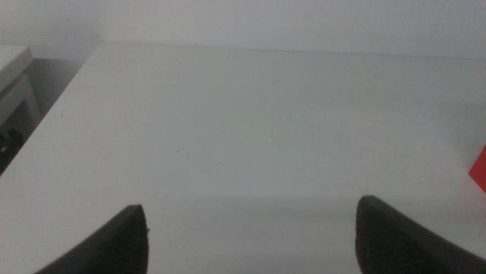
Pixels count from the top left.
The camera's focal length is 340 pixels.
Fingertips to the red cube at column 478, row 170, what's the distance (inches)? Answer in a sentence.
Distance from the claw tips to the red cube at column 478, row 170 is estimated at 12.5 inches.
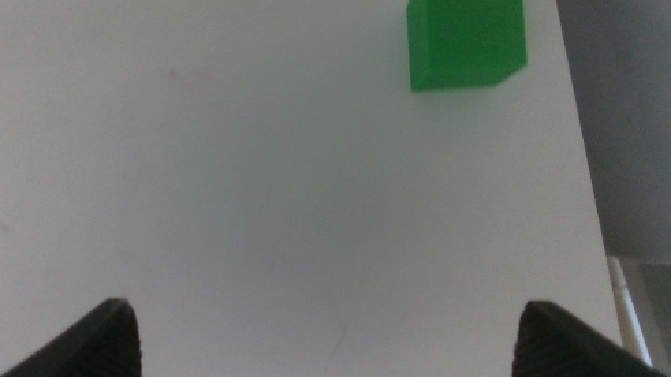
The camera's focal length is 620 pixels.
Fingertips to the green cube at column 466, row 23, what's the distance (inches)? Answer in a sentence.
Distance from the claw tips to the green cube at column 466, row 23 is estimated at 9.0 inches.
